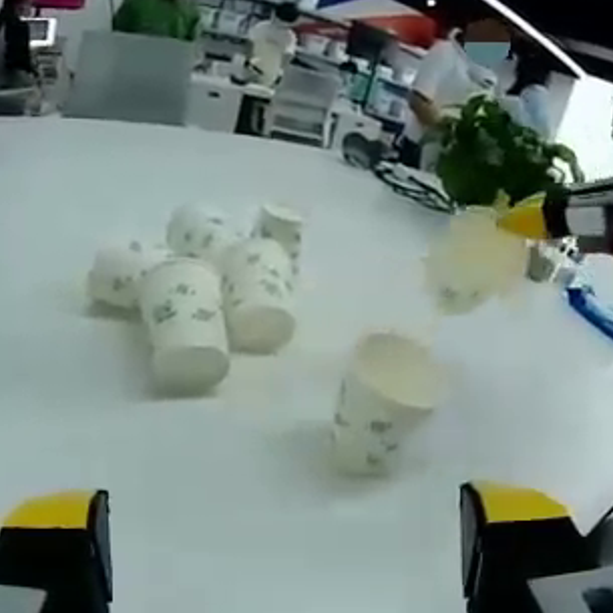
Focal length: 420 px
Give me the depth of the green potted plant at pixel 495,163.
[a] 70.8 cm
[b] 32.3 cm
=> a
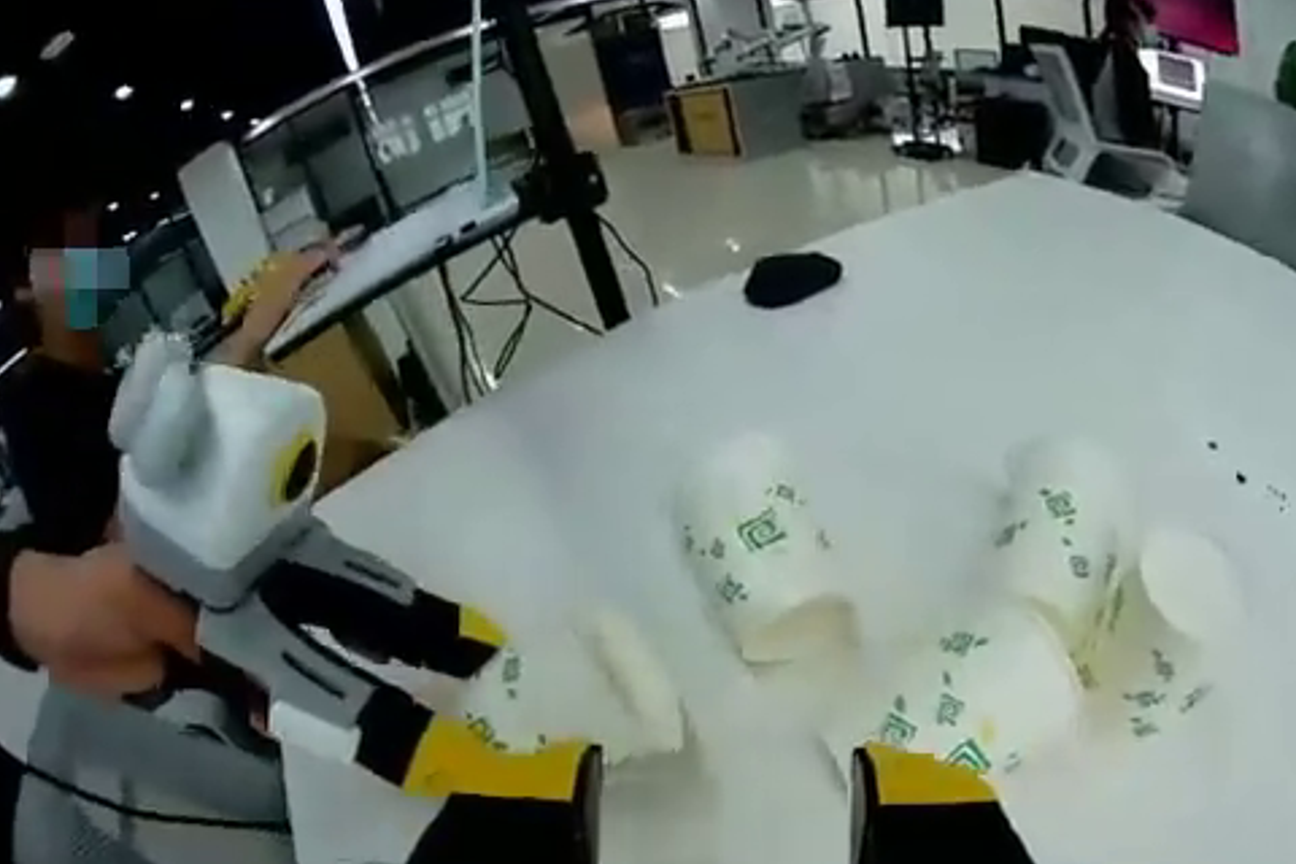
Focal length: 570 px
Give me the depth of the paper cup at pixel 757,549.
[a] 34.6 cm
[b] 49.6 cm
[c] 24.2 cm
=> c
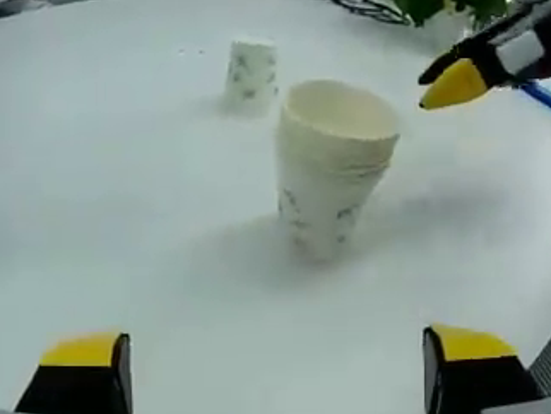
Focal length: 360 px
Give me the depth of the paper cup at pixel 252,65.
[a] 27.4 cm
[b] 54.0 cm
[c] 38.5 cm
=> c
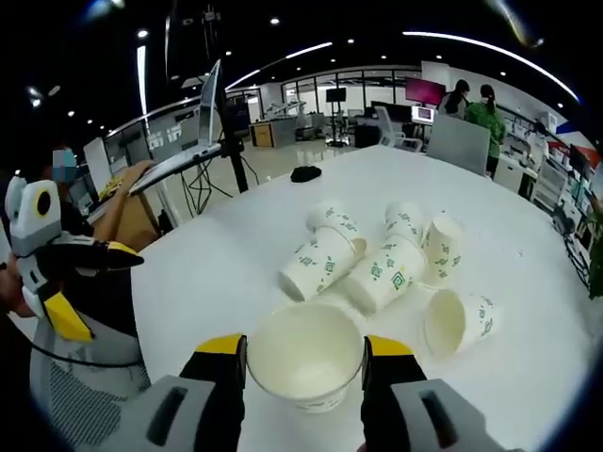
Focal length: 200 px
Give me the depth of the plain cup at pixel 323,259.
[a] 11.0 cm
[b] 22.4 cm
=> b
